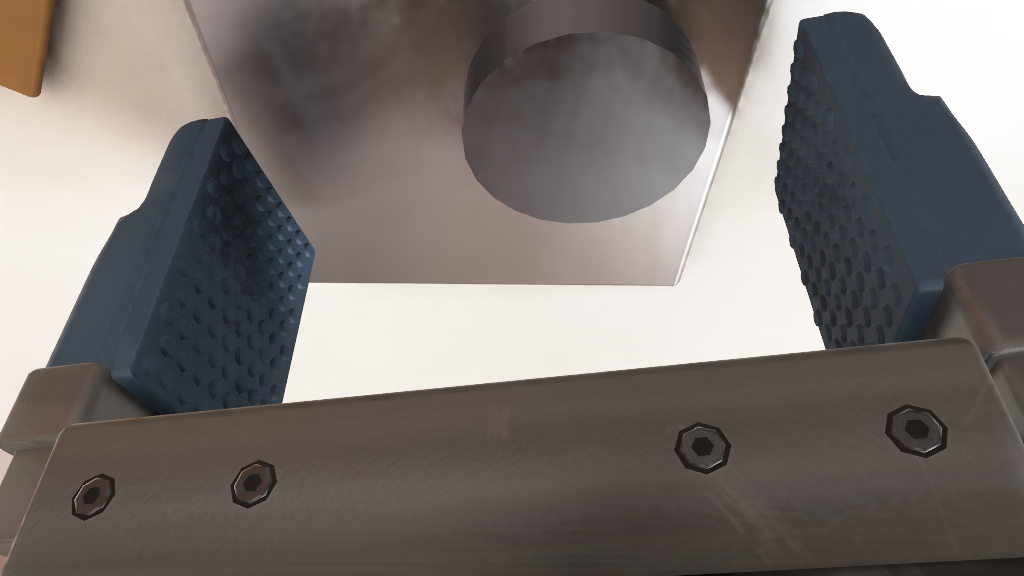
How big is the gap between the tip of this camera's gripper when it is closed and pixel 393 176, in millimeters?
33

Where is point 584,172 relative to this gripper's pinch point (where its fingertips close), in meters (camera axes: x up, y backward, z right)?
(-0.003, -0.002, 0.013)

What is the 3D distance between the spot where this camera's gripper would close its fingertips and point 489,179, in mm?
7

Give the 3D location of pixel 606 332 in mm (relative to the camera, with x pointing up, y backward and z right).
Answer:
(-13, -211, 29)

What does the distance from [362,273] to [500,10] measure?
0.264 ft

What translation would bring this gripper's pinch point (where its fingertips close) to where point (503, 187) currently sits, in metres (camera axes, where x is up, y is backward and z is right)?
(-0.005, -0.005, -0.002)

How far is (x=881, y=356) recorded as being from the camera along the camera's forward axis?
64mm

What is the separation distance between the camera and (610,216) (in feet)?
0.462

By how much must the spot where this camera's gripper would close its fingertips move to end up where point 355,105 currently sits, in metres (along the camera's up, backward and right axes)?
(0.010, -0.005, -0.031)

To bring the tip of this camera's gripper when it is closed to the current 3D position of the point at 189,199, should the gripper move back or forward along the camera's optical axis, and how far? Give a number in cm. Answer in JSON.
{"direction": "back", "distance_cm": 2.0}

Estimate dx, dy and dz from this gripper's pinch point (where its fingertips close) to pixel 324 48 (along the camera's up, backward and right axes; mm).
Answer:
(18, 5, -34)

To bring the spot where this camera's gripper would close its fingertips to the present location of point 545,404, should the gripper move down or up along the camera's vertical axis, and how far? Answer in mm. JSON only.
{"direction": "down", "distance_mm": 36}

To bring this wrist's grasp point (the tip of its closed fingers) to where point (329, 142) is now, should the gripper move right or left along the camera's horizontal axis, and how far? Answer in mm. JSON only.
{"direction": "left", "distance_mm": 38}

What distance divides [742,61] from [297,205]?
97mm

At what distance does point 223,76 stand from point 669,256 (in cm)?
10.5

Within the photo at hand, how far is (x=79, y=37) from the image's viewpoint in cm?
13.1

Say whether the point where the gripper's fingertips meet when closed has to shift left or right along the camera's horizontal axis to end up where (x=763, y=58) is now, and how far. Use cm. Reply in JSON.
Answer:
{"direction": "right", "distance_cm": 4.8}

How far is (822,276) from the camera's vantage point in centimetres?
11.1

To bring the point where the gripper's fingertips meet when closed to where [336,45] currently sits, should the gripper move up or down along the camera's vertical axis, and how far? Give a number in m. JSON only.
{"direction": "up", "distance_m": 0.018}

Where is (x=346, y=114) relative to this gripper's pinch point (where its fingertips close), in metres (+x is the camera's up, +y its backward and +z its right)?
(0.009, -0.006, -0.033)
